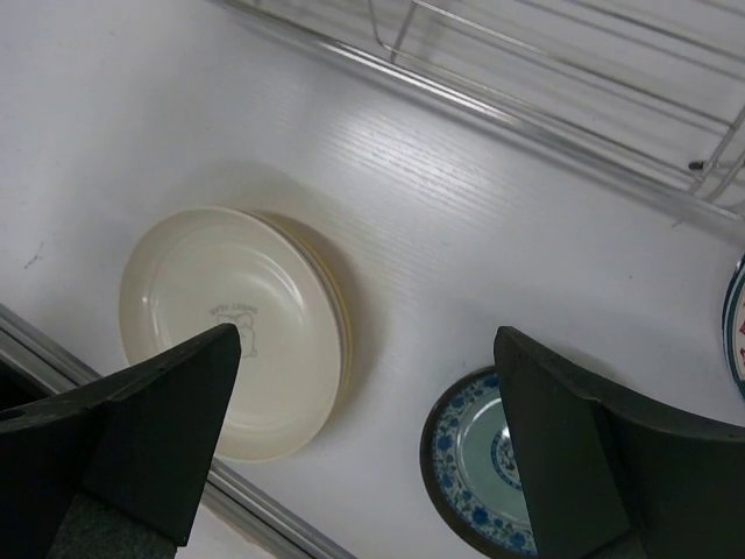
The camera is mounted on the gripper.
to avoid bumping into the cream plate seen at (211,267), should the gripper go left or right?
right
Which sideways move, left or right, lines the gripper up with the blue-patterned plate seen at (467,457)?
right
The cream plate seen at (211,267) is the goal: which vertical direction on screen gets the blue-patterned plate seen at (467,457) there?
up
